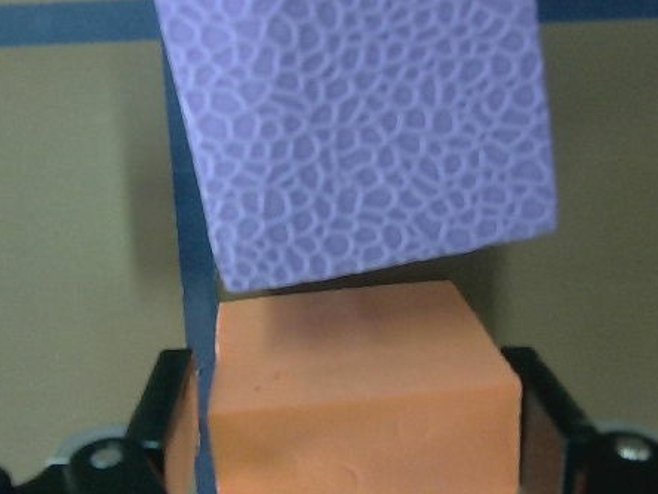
Input: Give the depth of the orange block at pixel <366, 402> relative to the camera. No need to be exact. Tell me briefly.
Output: 13 cm or so.
Input: From the wrist camera's point of view, how high or low is the purple block at pixel <353, 36> relative to the gripper's aim? No need to be exact. Tell me briefly.
Output: Around 7 cm up, I think.
